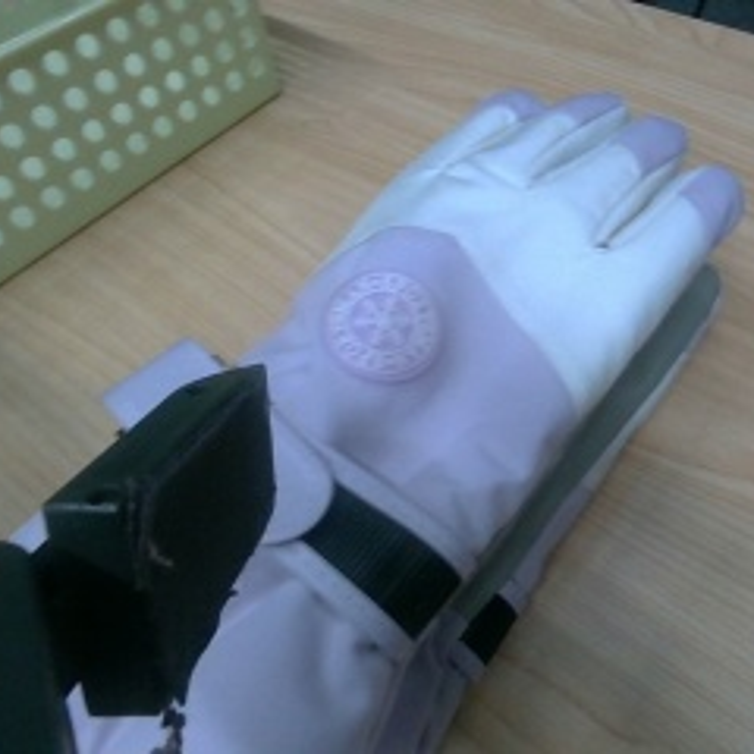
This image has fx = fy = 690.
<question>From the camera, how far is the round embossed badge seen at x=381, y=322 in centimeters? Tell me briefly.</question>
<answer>Roughly 17 cm from the viewpoint.</answer>
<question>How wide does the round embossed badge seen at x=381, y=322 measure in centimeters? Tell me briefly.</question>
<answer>The round embossed badge seen at x=381, y=322: about 3 cm.</answer>
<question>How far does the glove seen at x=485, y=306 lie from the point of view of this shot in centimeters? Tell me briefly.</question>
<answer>I'd say 17 cm.</answer>
